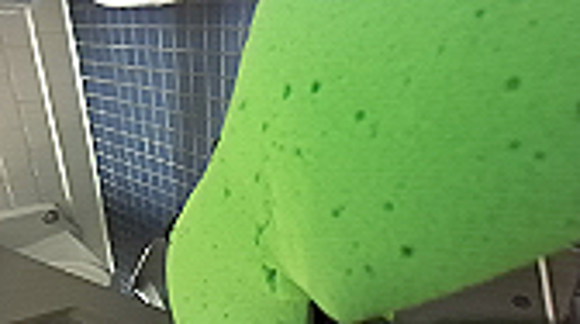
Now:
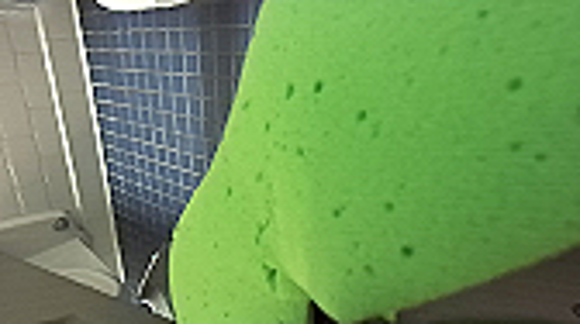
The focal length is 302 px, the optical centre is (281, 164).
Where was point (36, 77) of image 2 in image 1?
[25, 70]
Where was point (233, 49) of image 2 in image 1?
[222, 49]
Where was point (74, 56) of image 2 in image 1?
[63, 49]
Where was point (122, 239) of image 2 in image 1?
[112, 232]
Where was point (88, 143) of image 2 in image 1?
[77, 136]
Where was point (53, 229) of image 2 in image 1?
[43, 222]
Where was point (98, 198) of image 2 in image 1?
[88, 190]
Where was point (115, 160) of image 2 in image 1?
[105, 153]
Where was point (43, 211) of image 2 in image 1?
[32, 205]
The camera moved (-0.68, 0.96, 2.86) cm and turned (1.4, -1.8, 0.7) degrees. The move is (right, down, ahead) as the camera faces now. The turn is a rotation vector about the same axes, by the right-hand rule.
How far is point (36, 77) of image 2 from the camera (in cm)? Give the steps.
Same point in image 1: (25, 70)
Lens distortion: small
Without the rotation = (25, 70) rotated by (-1.4, 1.8, -0.7) degrees = (42, 83)
Shift in x = 42 − 36 = 6 px, too small to triangulate
Estimated depth ≈ 85.6 cm
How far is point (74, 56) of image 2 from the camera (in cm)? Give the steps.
Same point in image 1: (63, 49)
Lens distortion: small
Without the rotation = (63, 49) rotated by (-1.4, 1.8, -0.7) degrees = (78, 62)
Shift in y = 62 − 56 = 6 px, too small to triangulate
Estimated depth ≈ 91.0 cm
